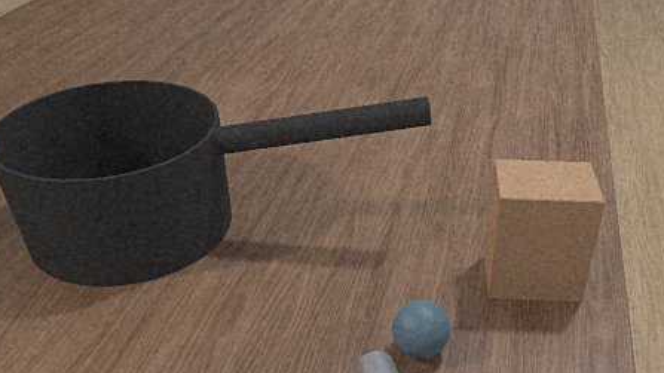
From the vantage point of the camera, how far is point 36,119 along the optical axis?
0.613 m

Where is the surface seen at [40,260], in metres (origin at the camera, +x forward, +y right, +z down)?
(0.559, -0.222, 0.059)

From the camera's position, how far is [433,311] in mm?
448

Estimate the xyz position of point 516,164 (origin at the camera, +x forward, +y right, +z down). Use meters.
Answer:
(0.502, 0.136, -0.017)

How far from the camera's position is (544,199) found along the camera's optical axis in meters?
0.461

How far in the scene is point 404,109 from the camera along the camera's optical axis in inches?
20.50

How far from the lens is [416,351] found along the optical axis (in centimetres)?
44.5

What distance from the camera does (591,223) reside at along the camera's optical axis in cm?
46.5

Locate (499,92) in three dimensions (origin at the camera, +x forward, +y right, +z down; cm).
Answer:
(82.6, 20.2, -11.2)

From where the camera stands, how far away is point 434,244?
575 millimetres

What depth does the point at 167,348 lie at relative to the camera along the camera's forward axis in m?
0.487

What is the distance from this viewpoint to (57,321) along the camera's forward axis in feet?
1.696
